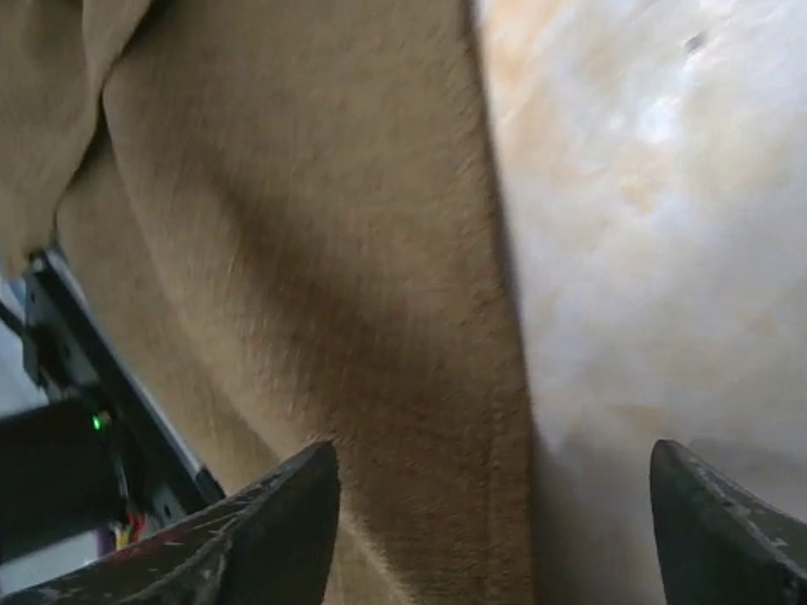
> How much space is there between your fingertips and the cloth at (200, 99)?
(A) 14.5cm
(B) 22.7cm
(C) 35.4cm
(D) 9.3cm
A
